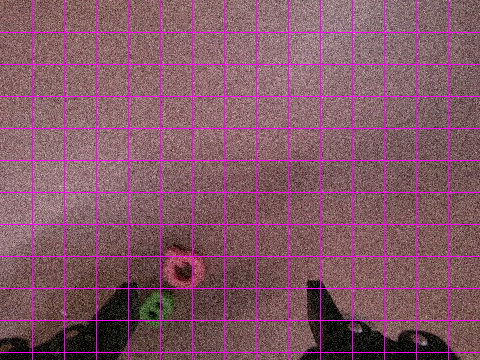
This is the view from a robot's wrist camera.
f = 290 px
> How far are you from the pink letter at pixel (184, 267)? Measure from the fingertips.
approximately 9.2 cm
